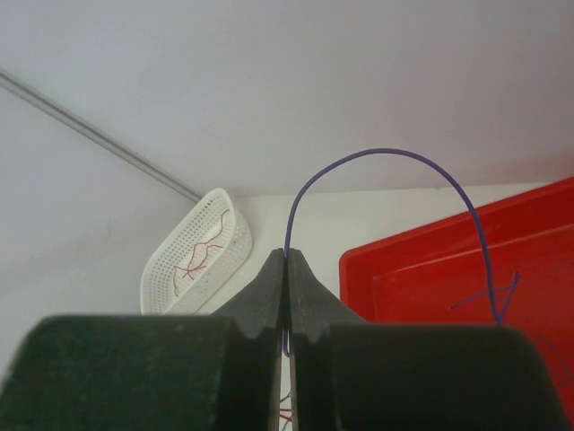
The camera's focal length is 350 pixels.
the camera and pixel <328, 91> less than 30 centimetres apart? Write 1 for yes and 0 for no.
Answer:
0
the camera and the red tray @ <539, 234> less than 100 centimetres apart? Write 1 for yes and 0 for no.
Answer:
1
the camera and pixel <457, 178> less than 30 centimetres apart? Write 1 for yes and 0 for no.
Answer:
0
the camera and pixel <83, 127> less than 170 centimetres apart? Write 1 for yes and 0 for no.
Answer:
1
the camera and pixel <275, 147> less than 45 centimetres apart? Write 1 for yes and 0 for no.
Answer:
0
